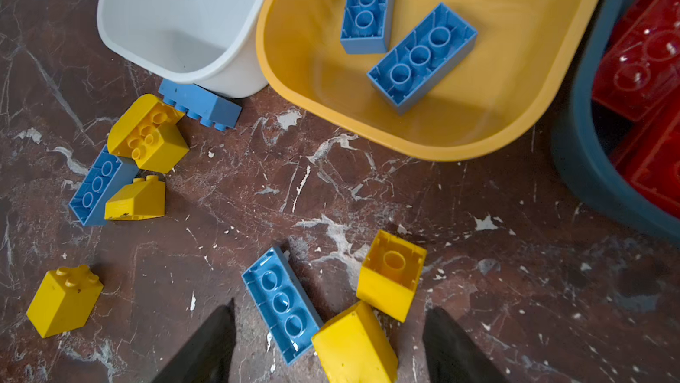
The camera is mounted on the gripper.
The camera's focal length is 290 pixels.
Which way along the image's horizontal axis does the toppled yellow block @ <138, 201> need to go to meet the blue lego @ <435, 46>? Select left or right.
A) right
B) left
A
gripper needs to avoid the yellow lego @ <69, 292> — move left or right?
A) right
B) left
A
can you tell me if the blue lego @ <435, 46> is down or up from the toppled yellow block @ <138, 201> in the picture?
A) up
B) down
A
